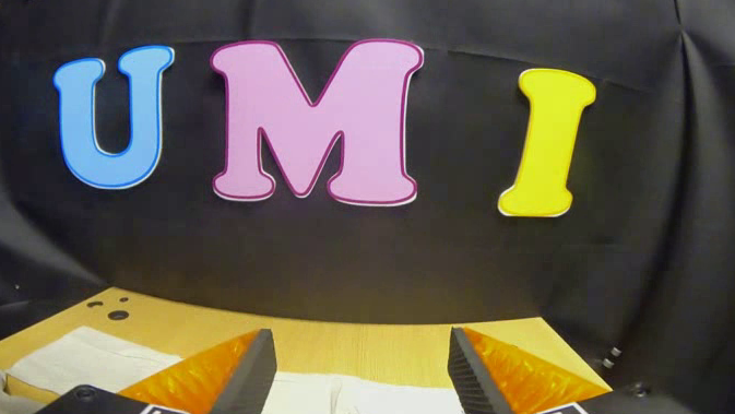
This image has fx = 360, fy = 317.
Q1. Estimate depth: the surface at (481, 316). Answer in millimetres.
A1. 714

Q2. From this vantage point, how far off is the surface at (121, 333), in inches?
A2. 22.1

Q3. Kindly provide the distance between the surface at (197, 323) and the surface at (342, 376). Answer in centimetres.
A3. 35.6

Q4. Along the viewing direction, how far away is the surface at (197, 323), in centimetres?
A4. 66.7

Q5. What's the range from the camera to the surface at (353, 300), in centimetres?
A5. 69.0

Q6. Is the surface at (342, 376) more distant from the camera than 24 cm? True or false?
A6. true

